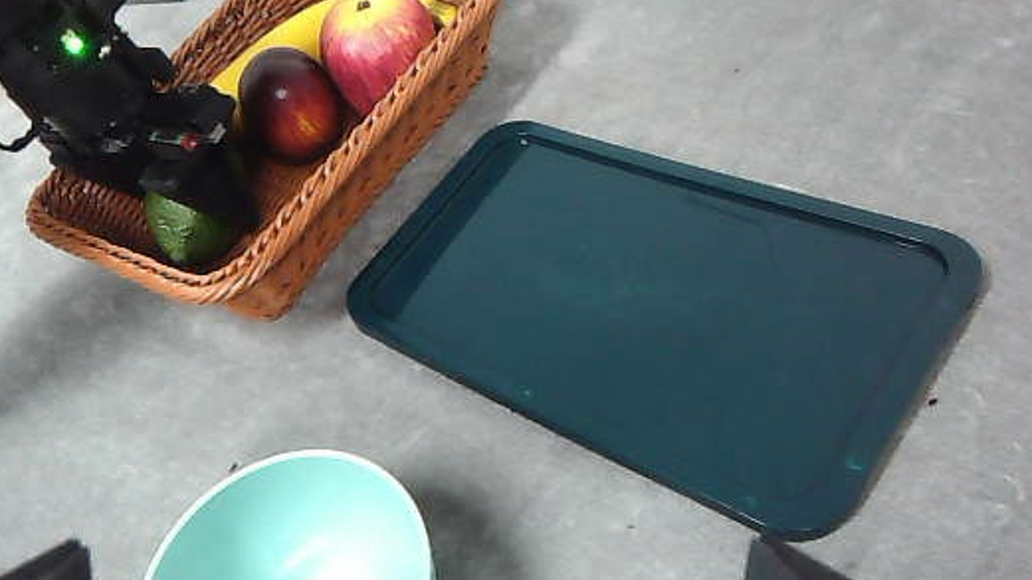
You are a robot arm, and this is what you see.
| more distant: the avocado or the dark tray | avocado |
| Euclidean the avocado at (187,226)–the dark tray at (660,317) (centimeters) | 25.7 |
| the dark tray max extent (centimeters) | 27.2 |
